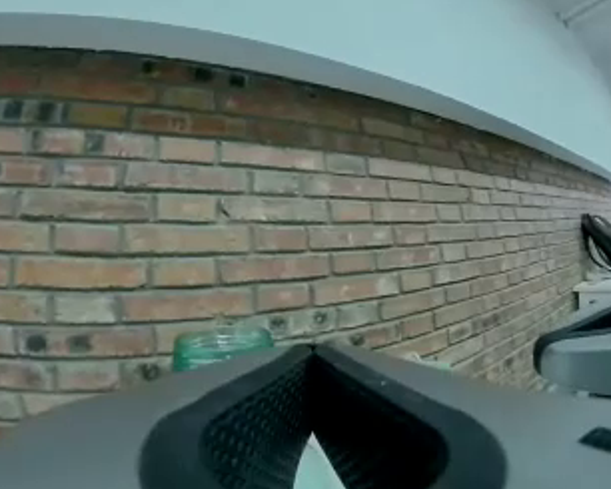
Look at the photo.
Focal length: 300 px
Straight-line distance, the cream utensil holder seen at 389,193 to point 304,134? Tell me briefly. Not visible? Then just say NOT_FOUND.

NOT_FOUND

What's the camera's distance to the brick wall seen at 68,230? Tell me briefly. Not visible? Then just say NOT_FOUND.

Approximately 0.442 m.

Point 458,206 to point 460,24, how far? Tell me briefly.

Roughly 0.614 m in a straight line.

Point 518,122 vs point 138,360: is the first one farther from the camera?

yes

